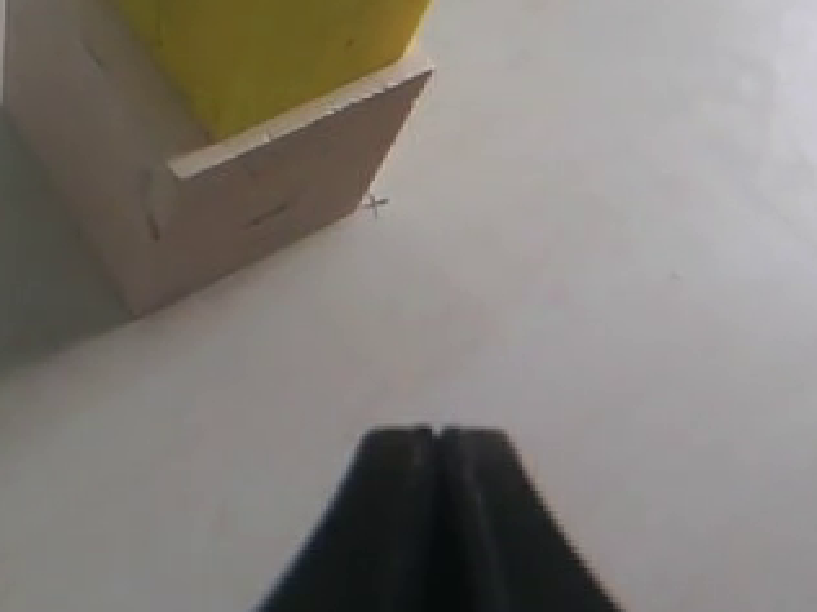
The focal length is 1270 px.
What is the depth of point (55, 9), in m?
0.311
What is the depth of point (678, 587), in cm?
36.8
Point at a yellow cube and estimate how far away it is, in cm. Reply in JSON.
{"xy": [259, 34], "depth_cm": 26.9}
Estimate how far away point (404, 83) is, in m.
0.329
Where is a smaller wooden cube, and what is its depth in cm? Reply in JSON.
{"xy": [177, 210], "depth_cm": 30.8}
